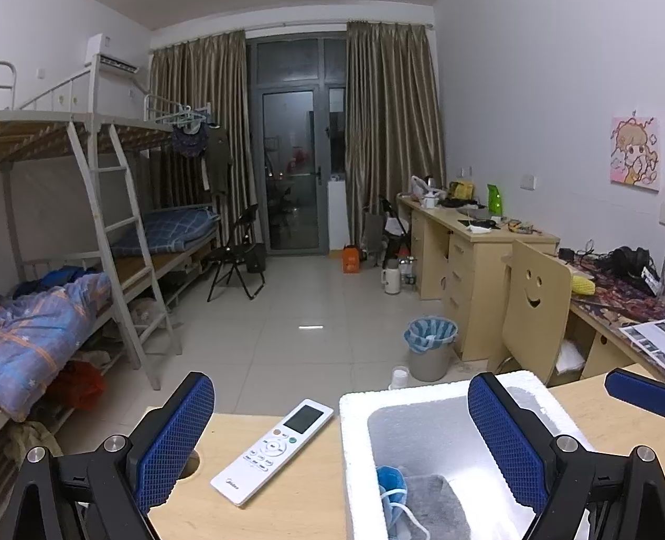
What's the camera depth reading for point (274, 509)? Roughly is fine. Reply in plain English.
The z-distance from the camera to point (274, 509) is 27 cm.
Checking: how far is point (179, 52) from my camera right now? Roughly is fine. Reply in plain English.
Point (179, 52) has a depth from the camera of 283 cm.
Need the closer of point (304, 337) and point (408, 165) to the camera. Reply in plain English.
Between point (408, 165) and point (304, 337), the nearer to the camera turns out to be point (304, 337).
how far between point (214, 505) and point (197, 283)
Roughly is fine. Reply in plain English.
A straight line from point (214, 505) to point (197, 283) would be 297 cm long.
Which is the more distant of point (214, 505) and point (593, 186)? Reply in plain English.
Of point (214, 505) and point (593, 186), the one farther from the camera is point (593, 186).
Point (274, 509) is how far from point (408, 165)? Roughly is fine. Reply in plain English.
Going straight from point (408, 165) to point (274, 509) covers 344 cm.
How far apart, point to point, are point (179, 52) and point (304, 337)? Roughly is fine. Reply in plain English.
The direct distance between point (179, 52) and point (304, 337) works out to 350 cm.
